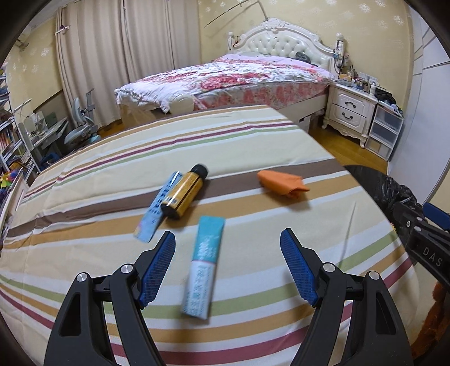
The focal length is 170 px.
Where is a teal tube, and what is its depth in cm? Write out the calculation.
Location: (203, 267)
Edge pixels: (190, 264), (216, 269)
Size in pixels = sqrt((216 - 190)^2 + (269 - 264)^2) = 26 px
Actual size ≈ 2.0 cm
Distance from the camera = focal length * actual size / size in pixels = 170 * 2.0 / 26 = 13.1 cm
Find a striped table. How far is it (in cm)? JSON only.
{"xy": [253, 135], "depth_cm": 27.9}
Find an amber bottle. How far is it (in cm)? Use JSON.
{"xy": [186, 191], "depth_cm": 17.0}
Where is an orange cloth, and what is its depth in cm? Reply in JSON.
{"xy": [282, 182], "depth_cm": 16.9}
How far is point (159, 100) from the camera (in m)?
0.608
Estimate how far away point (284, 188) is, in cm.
16.5
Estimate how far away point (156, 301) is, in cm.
11.1
